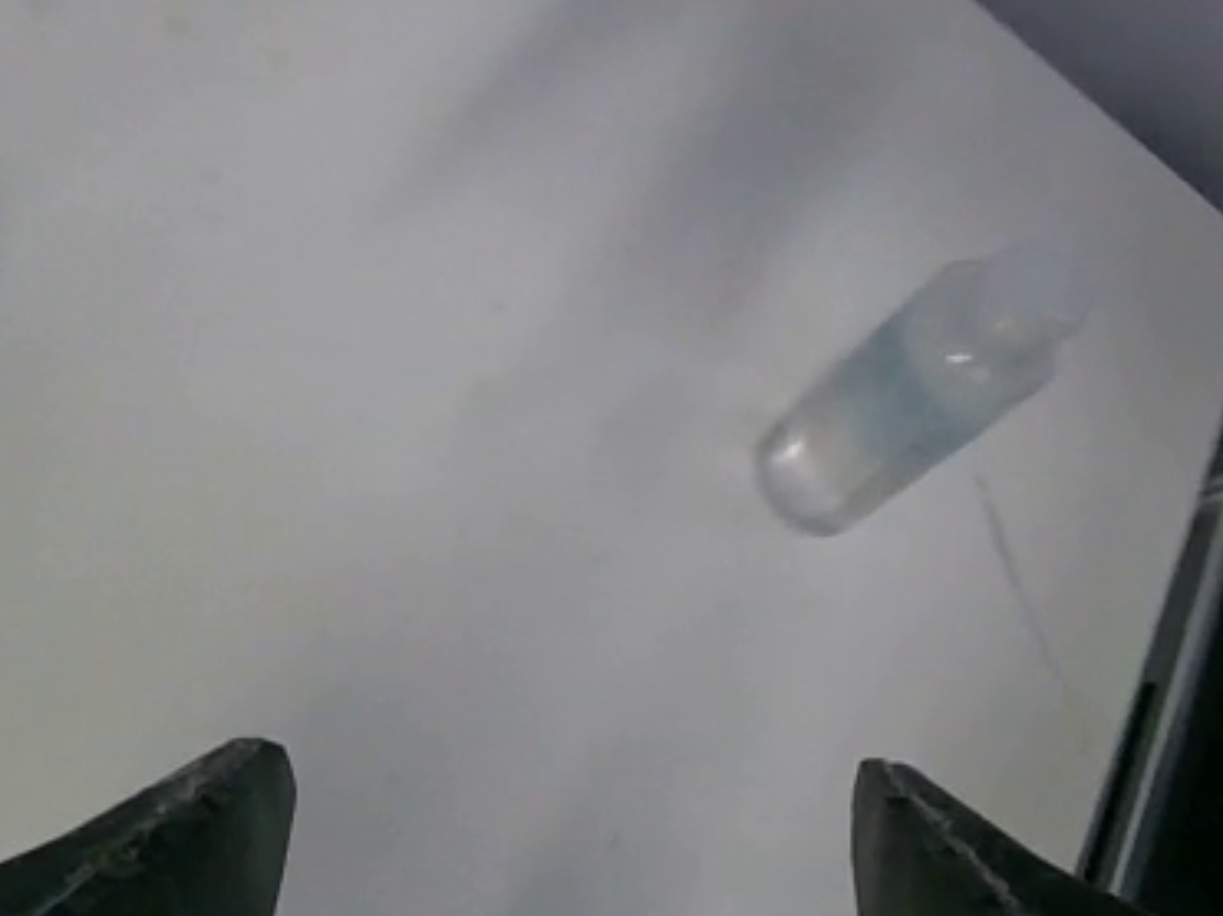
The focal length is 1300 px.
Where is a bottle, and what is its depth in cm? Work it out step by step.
Location: (967, 347)
Edge pixels: (881, 325), (970, 440)
Apparent size = √((970 - 881)² + (440 - 325)²) = 145 px
Real size ≈ 3.9 cm
Depth = focal length × real size / apparent size = 1300 × 3.9 / 145 = 35.0 cm
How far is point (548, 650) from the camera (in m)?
0.355
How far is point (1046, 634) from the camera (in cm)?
43.1
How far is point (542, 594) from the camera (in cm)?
36.0
